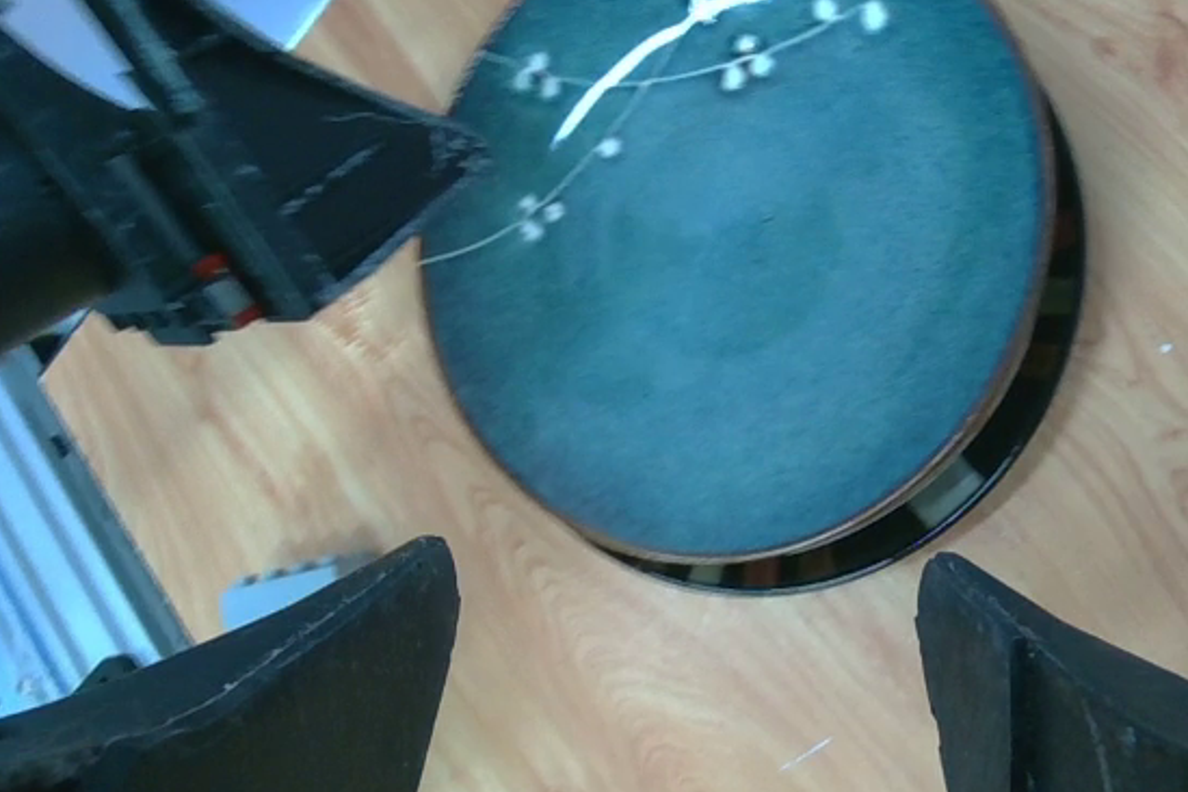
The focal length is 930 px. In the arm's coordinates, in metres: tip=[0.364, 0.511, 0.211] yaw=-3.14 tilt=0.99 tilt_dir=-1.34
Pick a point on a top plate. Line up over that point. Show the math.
Top plate: at (732, 291)
Spot straight below the gripper: (856, 539)
Error right in the image ≈ -0.040 m
Error up in the image ≈ 0.081 m
Image right, in the arm's axes = (cos(yaw), sin(yaw)) = (cos(-3.14), sin(-3.14)) = (-1.000, -0.002)
Image up, in the arm's axes = (-sin(yaw), cos(yaw)) = (0.002, -1.000)
Move = error right * image right + error up * image up = -0.040 * (-1.000, -0.002) + 0.081 * (0.002, -1.000) = (0.040, -0.081) m
Target = tip + move = (0.364, 0.511) + (0.040, -0.081) = (0.404, 0.430) m
Distance to move = sqrt(0.040^2 + (-0.081)^2) = 0.090 m
Lined up to begin with (within 0.02 m)? 0.090 >= 0.02, so no
